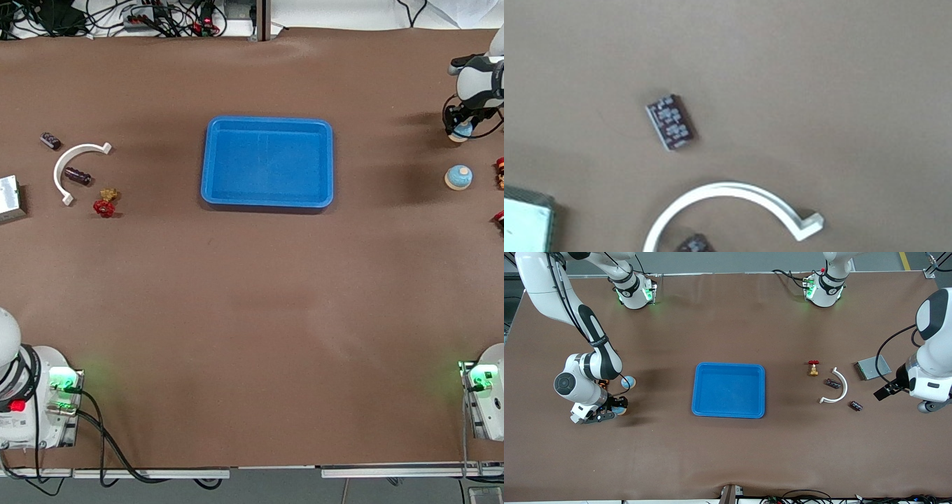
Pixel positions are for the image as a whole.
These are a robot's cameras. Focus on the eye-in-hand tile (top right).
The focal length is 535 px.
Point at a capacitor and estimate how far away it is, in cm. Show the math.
Position in the image: (672, 121)
Endpoints: (659, 97), (684, 147)
Span in the image = √((684 - 659)² + (147 - 97)²) = 56 px
Actual span ≈ 5.0 cm
Distance from the camera = focal length · actual span / span in the image = 535 · 5.0 / 56 = 47.8 cm
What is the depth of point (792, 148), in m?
0.500
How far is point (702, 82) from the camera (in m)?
0.507
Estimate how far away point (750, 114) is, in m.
0.503
